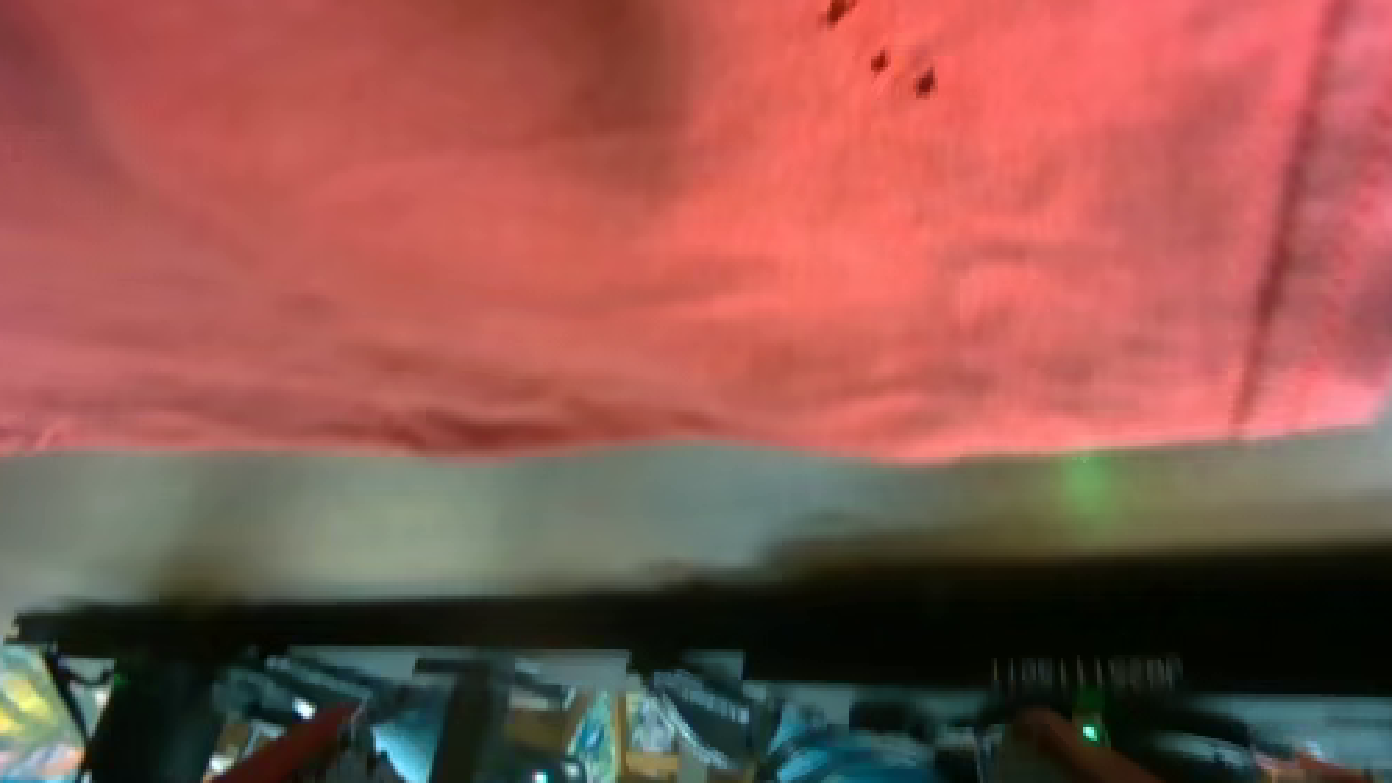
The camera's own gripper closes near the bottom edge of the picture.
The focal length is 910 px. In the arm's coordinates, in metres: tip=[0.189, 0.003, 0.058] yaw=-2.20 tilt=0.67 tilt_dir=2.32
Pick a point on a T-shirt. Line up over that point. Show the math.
T-shirt: at (895, 190)
Spot straight below the gripper: (765, 232)
Error right in the image ≈ 0.015 m
Error up in the image ≈ 0.011 m
Image right, in the arm's axes = (cos(yaw), sin(yaw)) = (cos(-2.20), sin(-2.20)) = (-0.589, -0.808)
Image up, in the arm's axes = (-sin(yaw), cos(yaw)) = (0.808, -0.589)
Move = error right · image right + error up · image up = 0.015 · (-0.589, -0.808) + 0.011 · (0.808, -0.589) = (0.000, -0.019) m
Target = tip + move = (0.189, 0.003) + (0.000, -0.019) = (0.189, -0.016) m
Length of the move = √(0.000² + (-0.019)²) = 0.019 m
Lined up already (within 0.02 m)? 0.019 < 0.02, so yes
